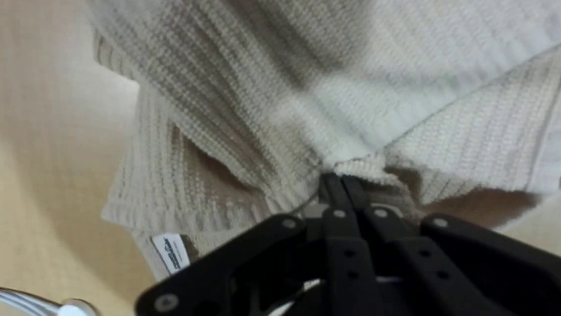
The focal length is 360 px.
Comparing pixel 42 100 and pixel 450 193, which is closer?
pixel 450 193

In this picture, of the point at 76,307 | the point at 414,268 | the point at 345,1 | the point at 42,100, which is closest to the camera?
the point at 414,268

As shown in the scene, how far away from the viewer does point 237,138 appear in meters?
0.16

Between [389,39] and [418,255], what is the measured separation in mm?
94

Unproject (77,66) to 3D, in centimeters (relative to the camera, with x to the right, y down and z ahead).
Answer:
(-11.3, -5.1, 20.2)

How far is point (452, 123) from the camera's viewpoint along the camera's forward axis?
0.16 metres

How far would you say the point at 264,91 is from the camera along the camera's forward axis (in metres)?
0.16

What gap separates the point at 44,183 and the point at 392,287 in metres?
0.22

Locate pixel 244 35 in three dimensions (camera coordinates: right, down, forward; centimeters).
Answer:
(-1.5, -5.0, 15.0)

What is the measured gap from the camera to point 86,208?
0.22m

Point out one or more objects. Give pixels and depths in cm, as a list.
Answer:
- towel (263, 109): 15.8 cm

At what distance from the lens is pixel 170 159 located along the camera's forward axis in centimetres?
15.5

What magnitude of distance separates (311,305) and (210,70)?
0.333ft

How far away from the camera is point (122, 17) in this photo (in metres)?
0.14

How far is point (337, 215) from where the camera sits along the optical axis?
12.6cm

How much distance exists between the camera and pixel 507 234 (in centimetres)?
17.1

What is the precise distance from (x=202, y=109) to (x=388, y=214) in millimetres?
84
